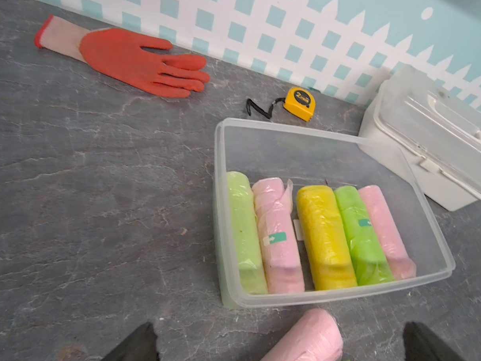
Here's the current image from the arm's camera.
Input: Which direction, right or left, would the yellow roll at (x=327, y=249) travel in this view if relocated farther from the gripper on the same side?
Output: right
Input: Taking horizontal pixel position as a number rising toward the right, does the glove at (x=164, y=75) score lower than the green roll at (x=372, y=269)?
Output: yes
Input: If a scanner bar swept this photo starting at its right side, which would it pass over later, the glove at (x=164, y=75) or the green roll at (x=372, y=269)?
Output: the glove
